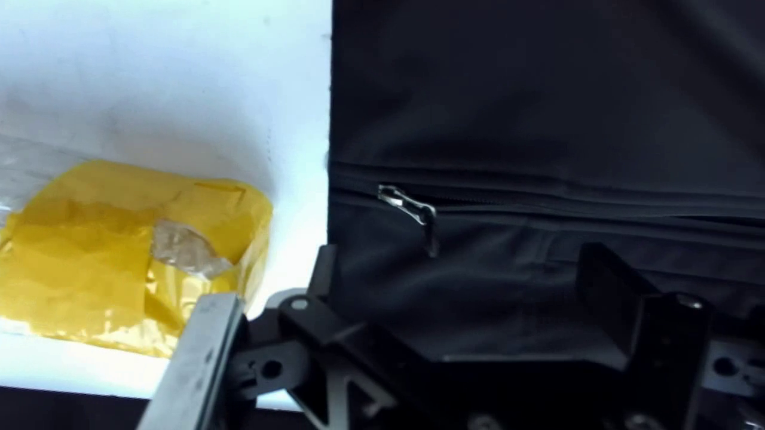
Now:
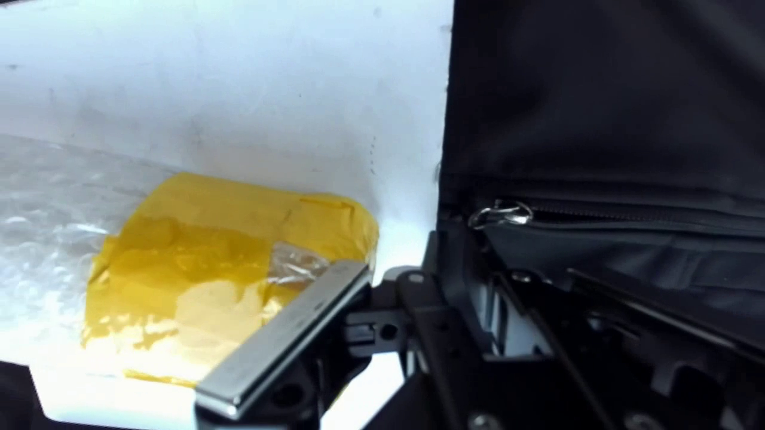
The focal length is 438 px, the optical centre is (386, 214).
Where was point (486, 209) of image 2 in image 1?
[373, 193]
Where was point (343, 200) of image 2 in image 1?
[238, 184]
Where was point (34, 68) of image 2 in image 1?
out of view
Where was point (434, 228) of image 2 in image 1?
[326, 210]
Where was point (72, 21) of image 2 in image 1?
out of view
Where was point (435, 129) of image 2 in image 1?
[322, 123]
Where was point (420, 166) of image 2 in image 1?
[311, 155]
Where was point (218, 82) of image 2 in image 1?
[129, 79]
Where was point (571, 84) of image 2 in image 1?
[433, 86]
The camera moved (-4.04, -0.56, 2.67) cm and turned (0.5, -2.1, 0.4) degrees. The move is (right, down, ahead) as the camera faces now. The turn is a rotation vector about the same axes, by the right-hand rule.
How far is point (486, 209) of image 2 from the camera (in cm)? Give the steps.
Match in image 1: (373, 193)
Lens distortion: small
With the camera's turn undone = (373, 193) rotated by (-0.5, 2.1, -0.4) degrees = (389, 197)
Disparity in x = 389 - 486 = -97 px
Pixels from centre = 389 - 386 = 3 px
Depth = (focal length * move right - pixels from centre * move ahead) / disparity = (438 * (-4.04) - 3 * 2.67) / (-97) = (-1769.52 - 8.01) / (-97) = -1777.53 / (-97) = 18.3 cm
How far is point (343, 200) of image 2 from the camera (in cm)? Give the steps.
Match in image 1: (238, 184)
Lens distortion: small
With the camera's turn undone = (238, 184) rotated by (-0.5, 2.1, -0.4) degrees = (256, 189)
Disparity in x = 256 - 343 = -87 px
Pixels from centre = 256 - 386 = -130 px
Depth = (focal length * move right - pixels from centre * move ahead) / disparity = (438 * (-4.04) - (-130) * 2.67) / (-87) = (-1769.52 - (-347.1)) / (-87) = -1422.42 / (-87) = 16.3 cm
